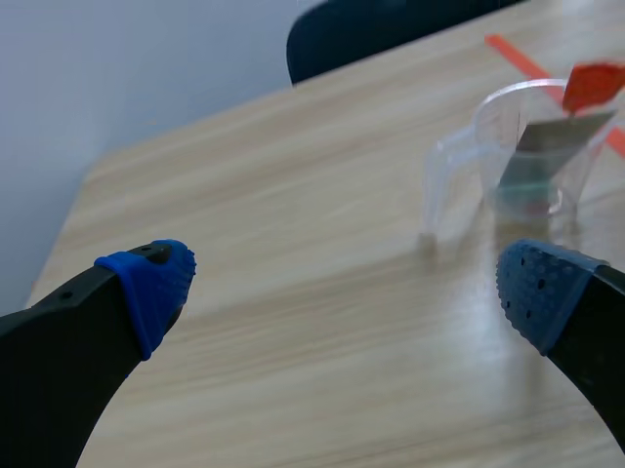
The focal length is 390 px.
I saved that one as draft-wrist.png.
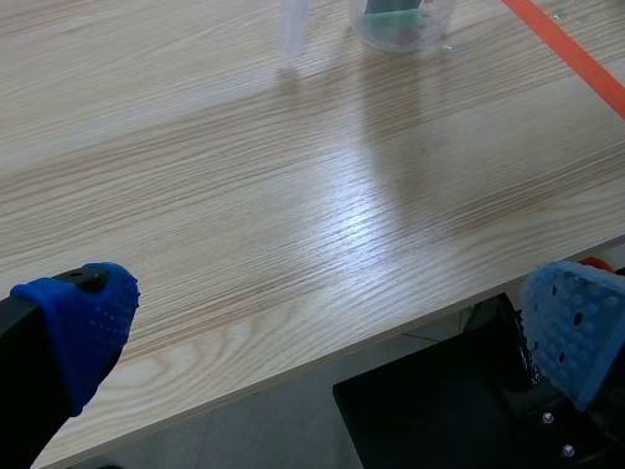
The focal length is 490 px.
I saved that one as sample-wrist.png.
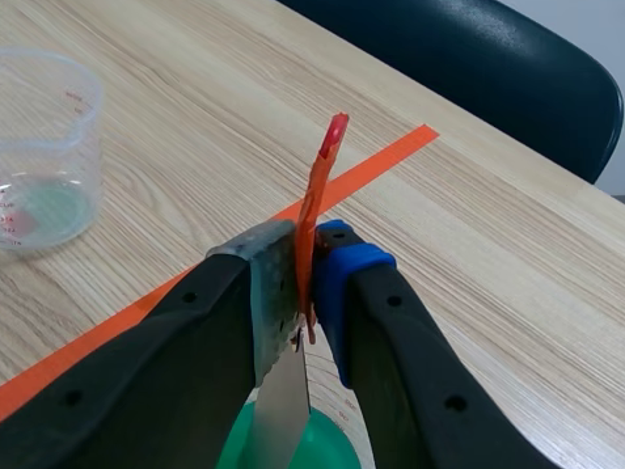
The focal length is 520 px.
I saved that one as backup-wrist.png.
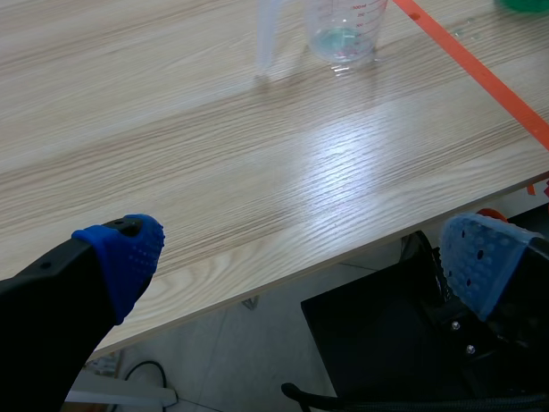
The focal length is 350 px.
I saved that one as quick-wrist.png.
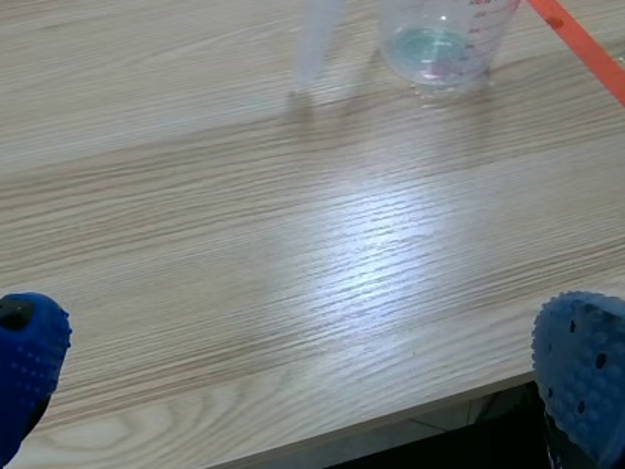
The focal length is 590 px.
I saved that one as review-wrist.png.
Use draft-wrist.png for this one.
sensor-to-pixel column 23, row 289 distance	59.8 cm
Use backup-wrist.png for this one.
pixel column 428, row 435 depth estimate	6.0 cm
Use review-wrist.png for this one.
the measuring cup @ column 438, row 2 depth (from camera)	33.6 cm
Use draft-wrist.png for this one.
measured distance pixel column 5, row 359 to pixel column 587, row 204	37.3 cm
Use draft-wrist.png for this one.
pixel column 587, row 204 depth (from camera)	31.1 cm
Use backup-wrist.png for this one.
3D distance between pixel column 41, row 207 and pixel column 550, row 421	30.9 cm
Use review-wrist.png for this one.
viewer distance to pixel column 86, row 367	26.5 cm
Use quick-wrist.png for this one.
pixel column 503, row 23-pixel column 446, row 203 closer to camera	pixel column 446, row 203
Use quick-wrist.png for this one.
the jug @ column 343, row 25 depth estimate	32.4 cm
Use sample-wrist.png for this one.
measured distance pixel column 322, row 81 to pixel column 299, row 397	66.8 cm
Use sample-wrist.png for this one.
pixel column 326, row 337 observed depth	25.6 cm
